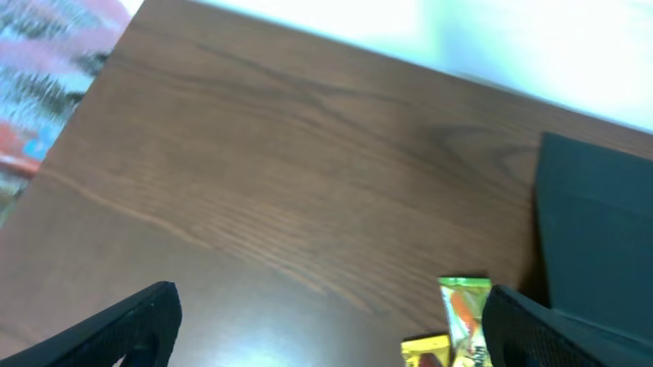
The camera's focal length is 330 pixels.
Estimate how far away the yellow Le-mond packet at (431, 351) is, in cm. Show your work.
Physical span: about 5.3 cm
Endpoints: (402, 351), (449, 351)
Apparent span = 449 - 402 = 47 px
Distance = focal length * physical span / apparent span = 330 * 5.3 / 47 = 37.2 cm
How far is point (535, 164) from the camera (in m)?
0.446
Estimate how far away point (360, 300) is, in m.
0.412
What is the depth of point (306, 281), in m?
0.421
